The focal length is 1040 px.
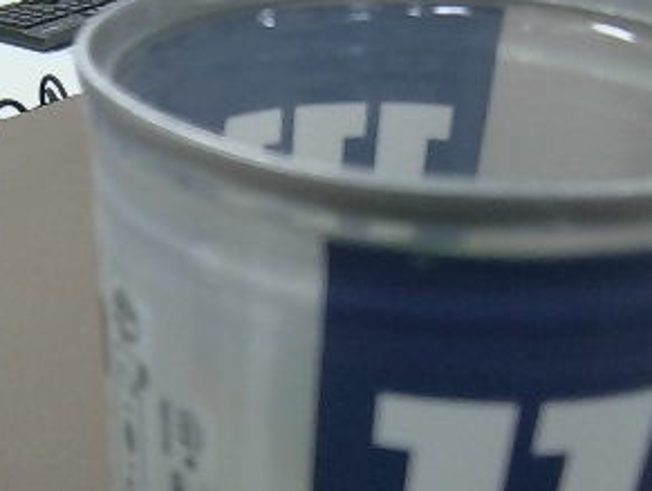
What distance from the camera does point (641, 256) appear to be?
0.11 m

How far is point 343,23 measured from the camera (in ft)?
0.53

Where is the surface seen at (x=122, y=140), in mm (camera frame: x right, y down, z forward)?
(-21, -11, 109)

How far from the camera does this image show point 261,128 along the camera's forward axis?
154mm

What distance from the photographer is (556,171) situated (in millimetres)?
168

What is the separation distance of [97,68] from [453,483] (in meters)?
0.07

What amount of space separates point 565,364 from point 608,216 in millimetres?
18

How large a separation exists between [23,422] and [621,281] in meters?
0.32

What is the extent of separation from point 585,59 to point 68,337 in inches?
12.47

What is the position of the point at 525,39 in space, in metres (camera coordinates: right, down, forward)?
(0.031, -0.032, 0.172)

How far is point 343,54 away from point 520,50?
0.03 m

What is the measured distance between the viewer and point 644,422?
0.13 m

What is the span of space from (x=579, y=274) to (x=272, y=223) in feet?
0.11

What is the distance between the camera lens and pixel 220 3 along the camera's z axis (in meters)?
0.15

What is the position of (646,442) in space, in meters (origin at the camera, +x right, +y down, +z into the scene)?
(0.038, 0.024, 0.130)

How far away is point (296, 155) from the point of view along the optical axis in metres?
0.16

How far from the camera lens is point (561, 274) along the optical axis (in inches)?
4.15

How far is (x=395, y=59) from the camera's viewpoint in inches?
6.45
